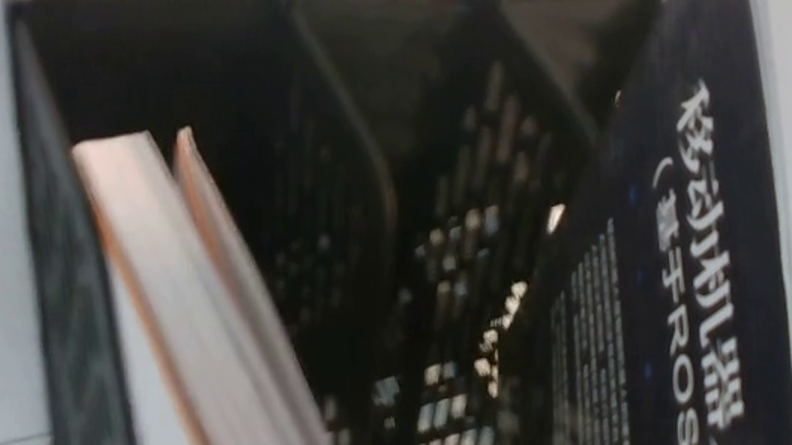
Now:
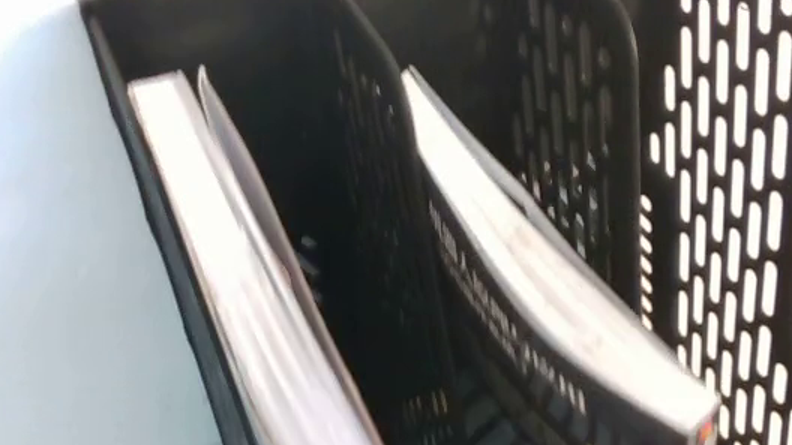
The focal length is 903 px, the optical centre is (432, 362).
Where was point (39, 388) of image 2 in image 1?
out of view
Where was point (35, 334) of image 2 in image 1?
out of view
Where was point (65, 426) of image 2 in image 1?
out of view
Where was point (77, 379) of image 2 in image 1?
out of view
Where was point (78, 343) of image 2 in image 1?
out of view
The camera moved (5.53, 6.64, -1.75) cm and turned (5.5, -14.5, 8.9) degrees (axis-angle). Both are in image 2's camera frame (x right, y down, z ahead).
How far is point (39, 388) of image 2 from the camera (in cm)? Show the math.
In image 1: out of view, so can't triangulate
Estimated depth ≈ 45.1 cm
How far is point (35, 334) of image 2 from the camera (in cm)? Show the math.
In image 1: out of view, so can't triangulate
Estimated depth ≈ 42.6 cm
